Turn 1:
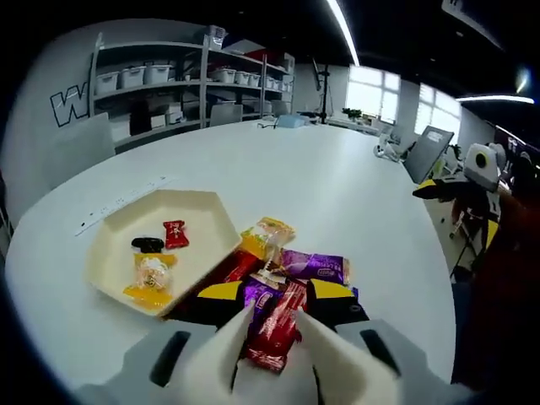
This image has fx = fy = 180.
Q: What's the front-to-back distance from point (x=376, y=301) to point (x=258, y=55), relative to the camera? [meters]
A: 2.75
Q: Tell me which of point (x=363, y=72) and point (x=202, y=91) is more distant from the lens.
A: point (x=363, y=72)
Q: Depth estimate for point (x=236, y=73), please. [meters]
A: 2.24
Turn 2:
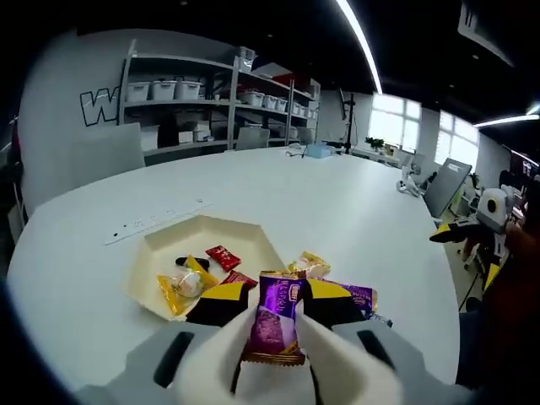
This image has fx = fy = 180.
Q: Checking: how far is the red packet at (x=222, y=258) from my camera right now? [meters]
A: 0.23
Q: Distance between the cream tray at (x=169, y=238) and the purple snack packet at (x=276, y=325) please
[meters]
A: 0.23
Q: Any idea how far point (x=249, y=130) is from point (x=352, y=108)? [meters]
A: 1.41
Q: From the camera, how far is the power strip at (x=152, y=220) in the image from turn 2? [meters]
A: 0.31
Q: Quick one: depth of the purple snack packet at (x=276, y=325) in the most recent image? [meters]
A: 0.09
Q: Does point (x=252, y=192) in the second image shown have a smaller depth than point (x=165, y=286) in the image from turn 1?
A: Nope
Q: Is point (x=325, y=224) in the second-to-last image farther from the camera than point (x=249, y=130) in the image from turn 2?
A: Nope
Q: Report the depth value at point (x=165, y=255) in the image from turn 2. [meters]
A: 0.23
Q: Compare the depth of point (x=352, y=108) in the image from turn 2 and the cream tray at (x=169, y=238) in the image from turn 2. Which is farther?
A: point (x=352, y=108) in the image from turn 2
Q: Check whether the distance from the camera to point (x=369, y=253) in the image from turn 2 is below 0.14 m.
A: Nope
